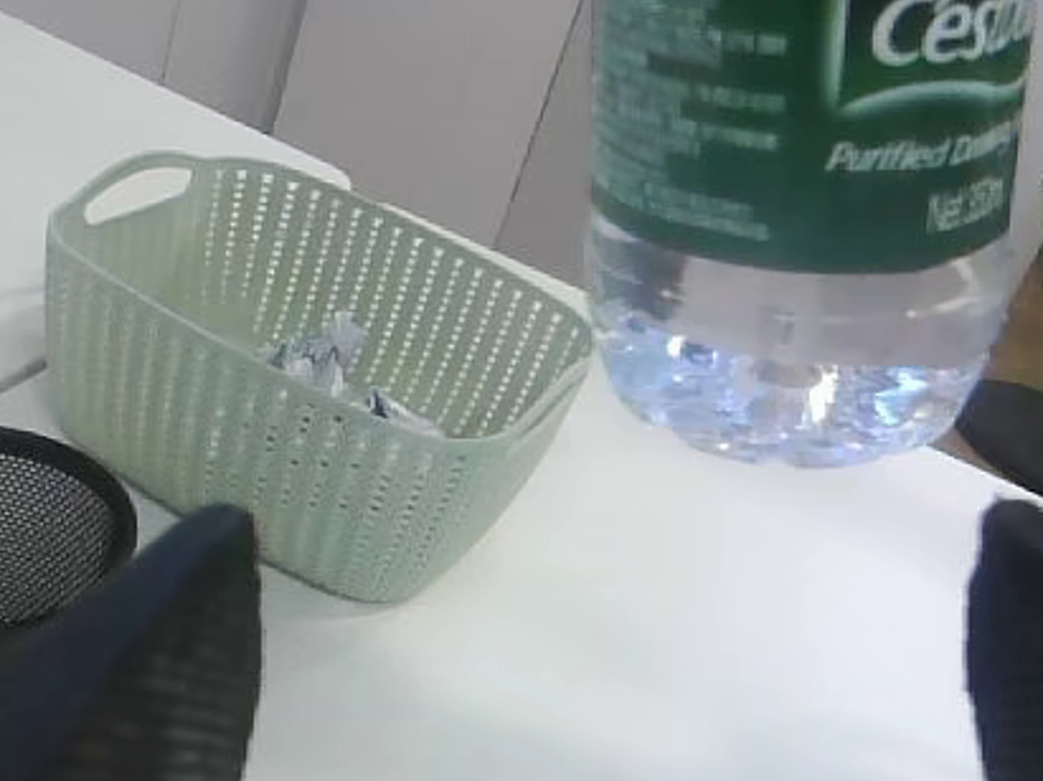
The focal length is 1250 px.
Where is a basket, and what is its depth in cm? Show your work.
Position in the image: (397, 526)
Opposite edges: (50, 245), (522, 481)
Size in the image = √((522 - 50)² + (481 - 245)²) = 528 px
Real size ≈ 21.0 cm
Depth = focal length · real size / size in the image = 1250 · 21.0 / 528 = 49.7 cm
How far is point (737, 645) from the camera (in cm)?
56.9
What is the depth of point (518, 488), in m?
0.56
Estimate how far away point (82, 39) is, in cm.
143.9
